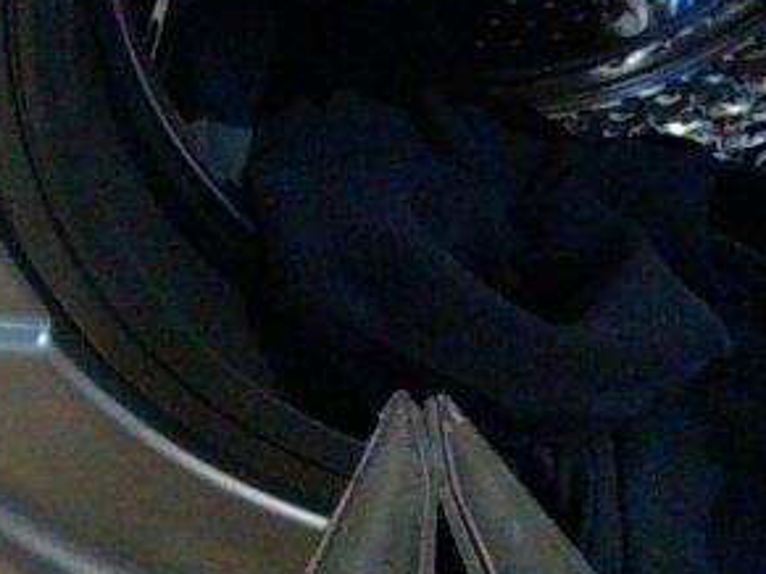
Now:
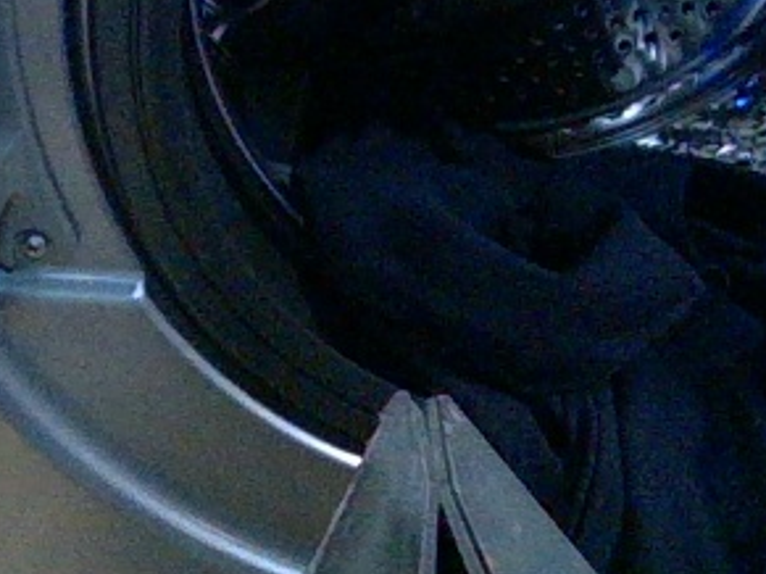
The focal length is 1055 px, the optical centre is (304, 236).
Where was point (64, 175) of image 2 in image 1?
out of view
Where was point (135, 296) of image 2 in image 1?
[39, 343]
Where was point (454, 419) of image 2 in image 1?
on the gripper
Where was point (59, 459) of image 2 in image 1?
out of view
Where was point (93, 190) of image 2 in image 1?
out of view
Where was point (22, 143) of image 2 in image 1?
out of view
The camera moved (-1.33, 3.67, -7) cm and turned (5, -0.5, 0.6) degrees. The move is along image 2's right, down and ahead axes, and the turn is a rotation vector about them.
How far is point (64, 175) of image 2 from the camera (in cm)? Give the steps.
Same point in image 1: out of view, so can't triangulate
Estimated depth ~ 34.0 cm
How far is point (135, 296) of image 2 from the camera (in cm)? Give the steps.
Same point in image 1: (39, 343)
Lens distortion: small
Corrected for the turn = (39, 343) rotated by (-5, 0.5, -0.6) degrees = (47, 440)
Disparity in y = 440 - 296 = 144 px
Pixels from centre = 440 - 236 = 204 px
Depth = (focal length * move down - pixels from centre * move ahead) / disparity = (1055 * 3.67 - 204 * (-7)) / 144 = (3871.85 - (-1428)) / 144 = 5299.85 / 144 = 36.8 cm
